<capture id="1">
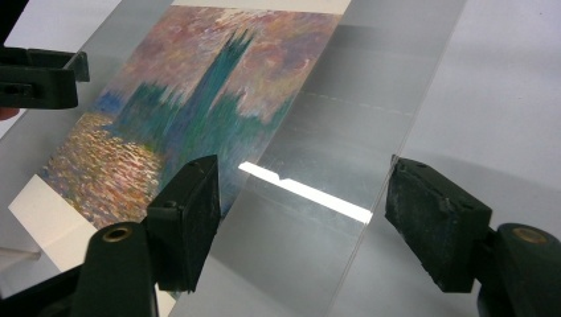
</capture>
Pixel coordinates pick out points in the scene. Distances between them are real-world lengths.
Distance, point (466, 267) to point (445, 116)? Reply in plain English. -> About 3.2 inches apart.
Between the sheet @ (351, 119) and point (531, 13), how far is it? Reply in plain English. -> Straight line: 3.4 inches.
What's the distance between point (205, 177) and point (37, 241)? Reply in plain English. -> 4.6 inches or so.
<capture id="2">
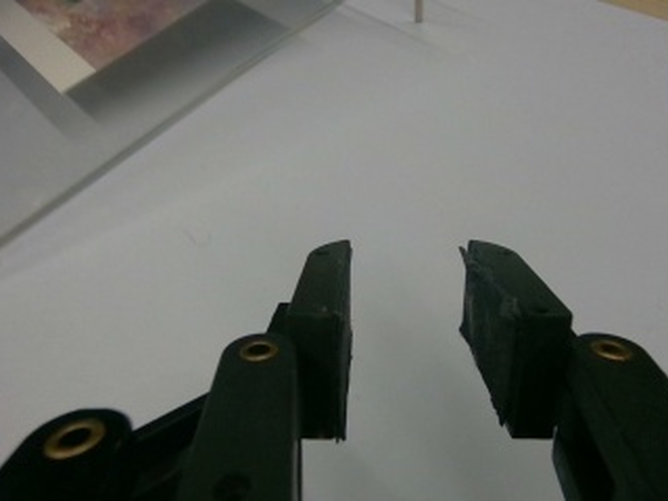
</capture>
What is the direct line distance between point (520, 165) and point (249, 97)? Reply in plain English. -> ~6.7 inches
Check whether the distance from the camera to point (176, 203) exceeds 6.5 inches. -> Yes.
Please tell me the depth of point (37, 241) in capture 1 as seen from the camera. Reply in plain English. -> I'd say 5.4 inches.
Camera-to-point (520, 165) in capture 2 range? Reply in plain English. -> Somewhere near 9.2 inches.
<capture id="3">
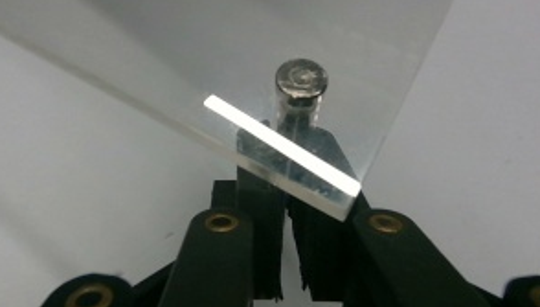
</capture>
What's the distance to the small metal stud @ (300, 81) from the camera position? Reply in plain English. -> Its depth is about 3.0 inches.
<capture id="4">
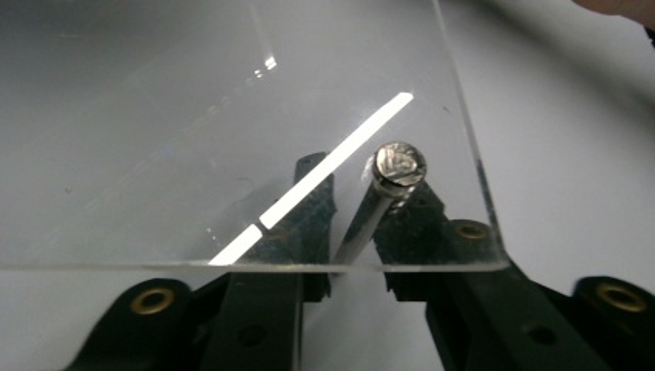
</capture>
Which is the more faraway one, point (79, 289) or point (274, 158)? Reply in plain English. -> The farther one is point (274, 158).
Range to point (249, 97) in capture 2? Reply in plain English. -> The depth is 11.4 inches.
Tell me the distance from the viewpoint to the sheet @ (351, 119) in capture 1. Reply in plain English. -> Around 5.8 inches.
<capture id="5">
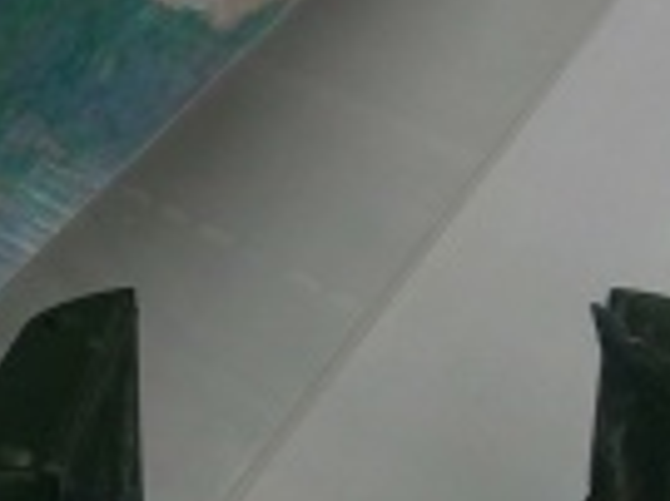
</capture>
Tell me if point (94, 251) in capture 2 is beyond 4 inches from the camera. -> Yes.
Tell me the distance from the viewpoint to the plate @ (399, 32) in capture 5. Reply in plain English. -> I'd say 9.4 inches.
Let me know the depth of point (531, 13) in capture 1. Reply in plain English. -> Looks like 4.9 inches.
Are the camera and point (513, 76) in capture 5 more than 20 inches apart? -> No.
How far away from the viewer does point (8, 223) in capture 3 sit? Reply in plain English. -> The camera is 4.3 inches from point (8, 223) in capture 3.
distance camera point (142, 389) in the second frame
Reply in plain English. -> The camera is 6.9 inches from point (142, 389) in the second frame.
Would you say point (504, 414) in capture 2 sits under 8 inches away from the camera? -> Yes.
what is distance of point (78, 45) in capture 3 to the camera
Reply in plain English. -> Looks like 4.8 inches.
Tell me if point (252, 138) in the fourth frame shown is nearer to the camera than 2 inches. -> No.
